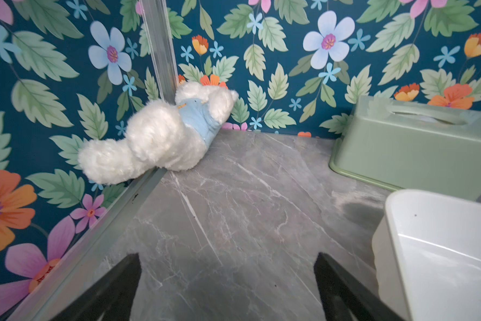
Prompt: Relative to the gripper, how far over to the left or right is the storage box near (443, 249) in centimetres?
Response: right by 25.8

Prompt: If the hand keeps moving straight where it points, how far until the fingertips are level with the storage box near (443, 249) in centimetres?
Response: 8.7

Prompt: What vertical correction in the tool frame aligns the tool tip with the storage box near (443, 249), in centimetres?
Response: down by 10.1

